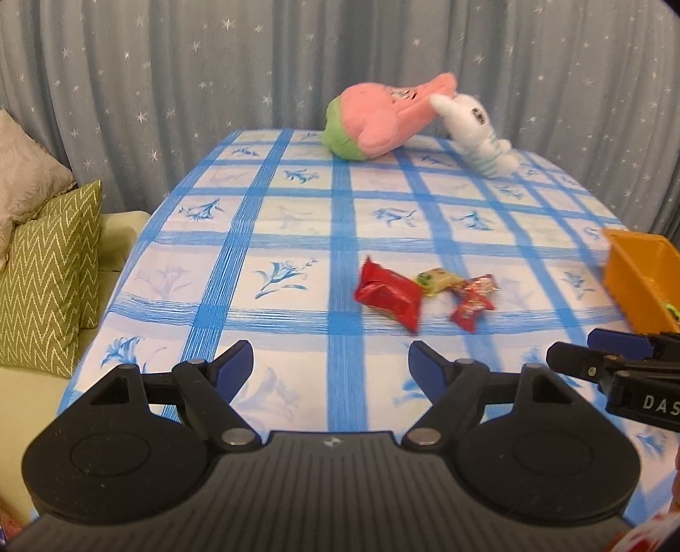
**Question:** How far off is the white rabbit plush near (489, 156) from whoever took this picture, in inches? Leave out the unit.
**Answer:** 17.7

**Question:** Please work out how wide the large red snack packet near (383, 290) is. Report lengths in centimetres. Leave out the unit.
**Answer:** 3.3

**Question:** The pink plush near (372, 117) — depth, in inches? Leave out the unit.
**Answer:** 17.0

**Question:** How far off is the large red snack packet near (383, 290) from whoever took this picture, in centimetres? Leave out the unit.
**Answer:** 24.2

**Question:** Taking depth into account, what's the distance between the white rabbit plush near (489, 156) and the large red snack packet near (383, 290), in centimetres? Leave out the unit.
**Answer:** 36.2

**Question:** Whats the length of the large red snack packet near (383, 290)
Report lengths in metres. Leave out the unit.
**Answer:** 0.055

